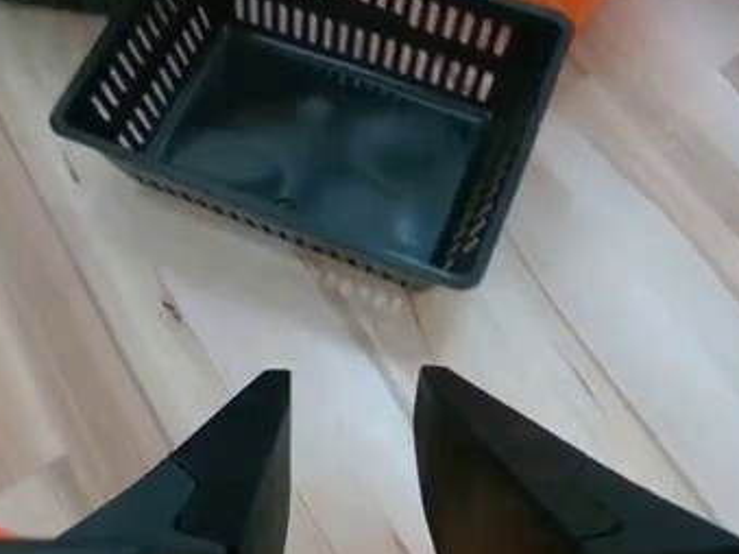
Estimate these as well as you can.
How far is the spot at pixel (127, 9) from where the picture was taken? Tell me briefly.
25.1 cm from the camera.
Which one is more in the foreground, the spot at pixel (160, 354) or the spot at pixel (273, 402)? Tell me briefly.
The spot at pixel (273, 402), I think.
Verify: the spot at pixel (341, 509) has smaller depth from the camera than the spot at pixel (197, 483).
no
Please estimate how far the spot at pixel (160, 354) lies from the spot at pixel (273, 402). Answer in a sentence.
The distance is about 18.3 cm.
How far do you reckon the spot at pixel (197, 483) is from the spot at pixel (127, 9)? Tell me briefly.
Straight line: 23.1 cm.
i need the depth for the spot at pixel (262, 408)
Answer in a sentence.
The depth is 8.7 cm.
Estimate depth: the spot at pixel (474, 518). Tell me briefly.
Roughly 8.0 cm from the viewpoint.
